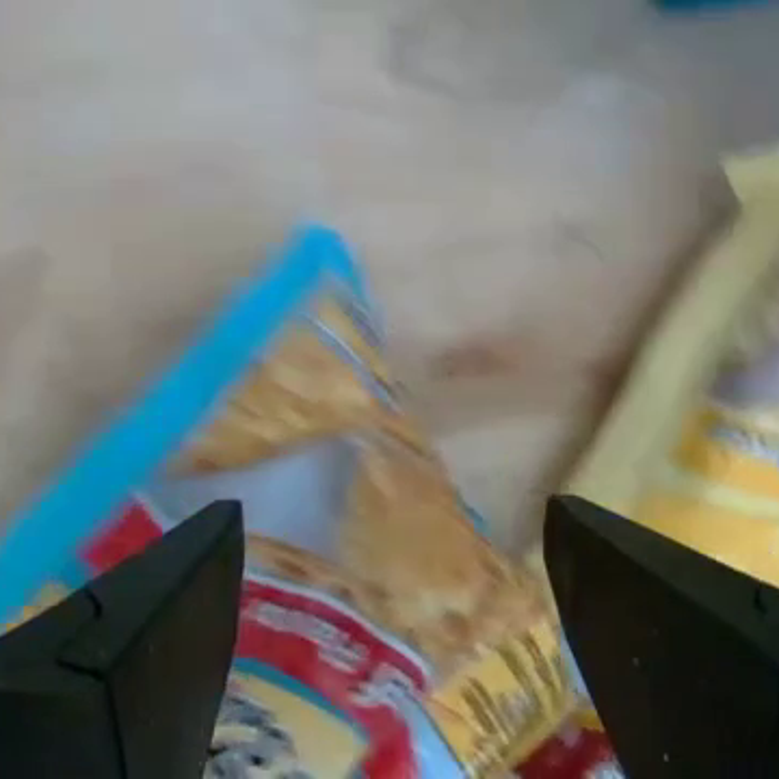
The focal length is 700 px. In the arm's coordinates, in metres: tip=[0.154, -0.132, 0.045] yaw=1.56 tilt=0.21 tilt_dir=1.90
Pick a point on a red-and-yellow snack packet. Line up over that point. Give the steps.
Red-and-yellow snack packet: at (340, 565)
Going straight down, the gripper lands at: (359, 474)
Gap right in the image ≈ -0.005 m
Gap up in the image ≈ -0.016 m
Image right, in the arm's axes = (cos(yaw), sin(yaw)) = (cos(1.56), sin(1.56)) = (0.011, 1.000)
Image up, in the arm's axes = (-sin(yaw), cos(yaw)) = (-1.000, 0.011)
Move = gap right × image right + gap up × image up = -0.005 × (0.011, 1.000) + (-0.016) × (-1.000, 0.011) = (0.016, -0.005) m
Target = tip + move = (0.154, -0.132) + (0.016, -0.005) = (0.170, -0.137) m
Length of the move = √(0.016² + (-0.005)²) = 0.017 m
Lined up to begin with (within 0.02 m)? 0.017 < 0.02, so yes
